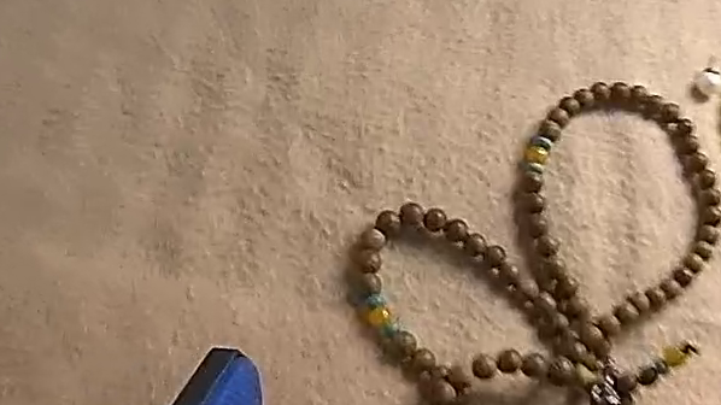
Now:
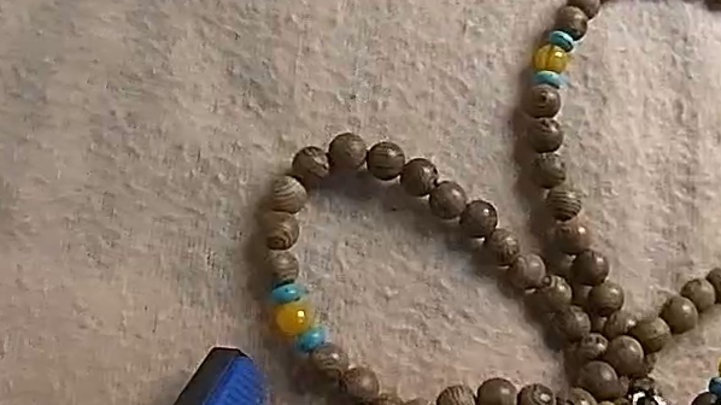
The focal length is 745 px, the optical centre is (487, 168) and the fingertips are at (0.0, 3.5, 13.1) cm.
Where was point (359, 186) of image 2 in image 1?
[418, 236]
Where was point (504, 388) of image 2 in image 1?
[514, 355]
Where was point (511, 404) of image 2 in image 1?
[519, 365]
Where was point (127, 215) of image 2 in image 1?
[263, 253]
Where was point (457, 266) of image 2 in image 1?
[480, 287]
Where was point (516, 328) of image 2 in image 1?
[519, 326]
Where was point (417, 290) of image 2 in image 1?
[455, 301]
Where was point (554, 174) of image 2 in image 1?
[540, 228]
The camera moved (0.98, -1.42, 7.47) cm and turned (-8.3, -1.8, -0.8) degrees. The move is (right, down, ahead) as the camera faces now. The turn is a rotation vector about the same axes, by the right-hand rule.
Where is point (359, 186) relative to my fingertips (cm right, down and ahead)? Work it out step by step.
Match in image 1: (418, 236)
Lens distortion: small
With the camera's turn undone = (418, 236) rotated by (8.3, 1.8, 0.8) degrees = (442, 127)
Parallax in x = 442 - 359 = 83 px
Pixels from centre = 442 - 487 = -45 px
Depth = (focal length · move right - pixels from centre · move ahead) / parallax = (745 · 0.98 - (-45) · 7.47) / 83 = (730.1 - (-336.15)) / 83 = 1066.25 / 83 = 12.8 cm
Right of the camera = (x - centre x) · depth / focal length = (359 - 487) · 12.8 / 745 = -2.2 cm
Down from the camera = (y - centre y) · depth / focal length = (186 - 168) · 12.8 / 745 = 0.3 cm
From the fingertips = (right, down, depth) - fingertips = (-2.2, 0.3, 12.8) - (0.0, 3.5, 13.1) = (-2.2, -3.2, -0.3) cm
Between the fingers? no
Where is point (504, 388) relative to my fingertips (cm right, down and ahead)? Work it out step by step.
Match in image 1: (514, 355)
Lens distortion: small
With the camera's turn undone = (514, 355) rotated by (8.3, 1.8, 0.8) degrees = (535, 244)
Parallax in y = 244 - 388 = -144 px
Pixels from centre = 244 - 168 = 76 px
Depth = (focal length · move down - pixels from centre · move ahead) / parallax = (745 · (-1.42) - 76 · 7.47) / (-144) = (-1057.9 - 567.72) / (-144) = -1625.62 / (-144) = 11.3 cm
Right of the camera ≈ 0.3 cm
Down from the camera ≈ 3.5 cm
From the fingertips = (right, down, depth) - fingertips = (0.3, 3.5, 11.3) - (0.0, 3.5, 13.1) = (0.3, 0.0, -1.8) cm
Between the fingers? yes
